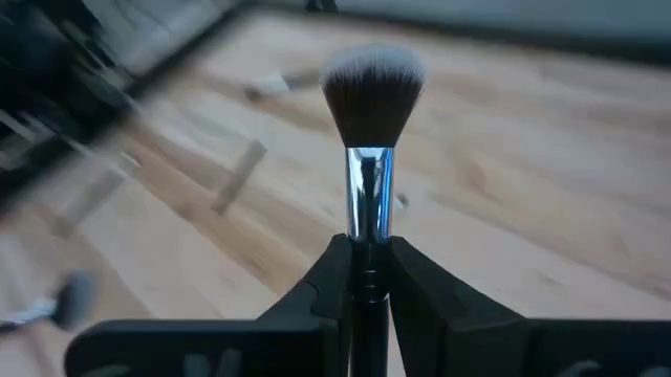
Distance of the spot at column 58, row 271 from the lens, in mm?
405mm

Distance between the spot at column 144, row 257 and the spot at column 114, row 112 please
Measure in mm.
325mm

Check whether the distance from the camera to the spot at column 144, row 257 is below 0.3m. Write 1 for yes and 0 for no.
0

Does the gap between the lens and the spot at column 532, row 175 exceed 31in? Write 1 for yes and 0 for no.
0

